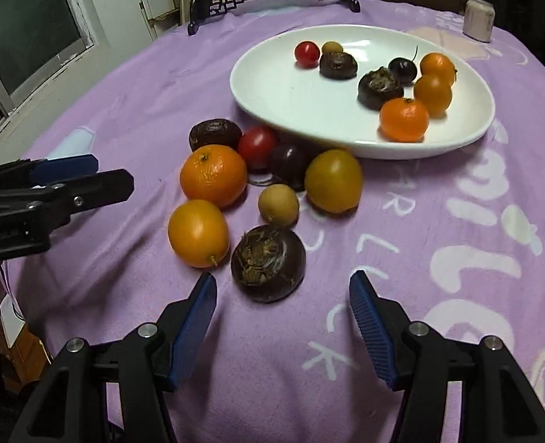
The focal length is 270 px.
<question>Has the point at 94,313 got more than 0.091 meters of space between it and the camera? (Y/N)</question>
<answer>Y</answer>
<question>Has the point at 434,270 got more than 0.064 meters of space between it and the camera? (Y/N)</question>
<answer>Y</answer>
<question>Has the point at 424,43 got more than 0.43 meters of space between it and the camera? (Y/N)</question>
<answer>N</answer>
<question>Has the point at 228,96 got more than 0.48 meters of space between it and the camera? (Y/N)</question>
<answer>N</answer>
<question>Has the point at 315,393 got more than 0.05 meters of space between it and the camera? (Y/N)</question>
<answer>Y</answer>
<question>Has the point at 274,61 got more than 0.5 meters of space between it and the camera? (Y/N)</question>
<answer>N</answer>
